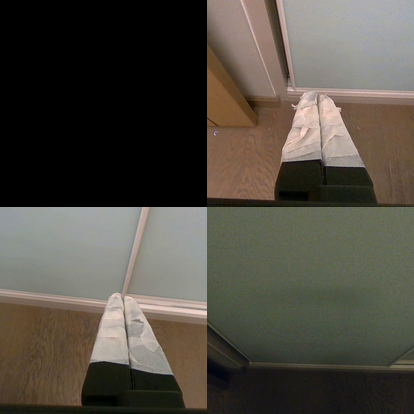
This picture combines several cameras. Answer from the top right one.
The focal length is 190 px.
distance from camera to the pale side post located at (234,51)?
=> 19.4 in.
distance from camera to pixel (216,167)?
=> 25.6 in.
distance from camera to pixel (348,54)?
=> 21.4 in.
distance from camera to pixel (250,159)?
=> 26.2 in.
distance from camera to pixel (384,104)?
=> 30.5 in.
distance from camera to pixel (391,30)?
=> 18.3 in.
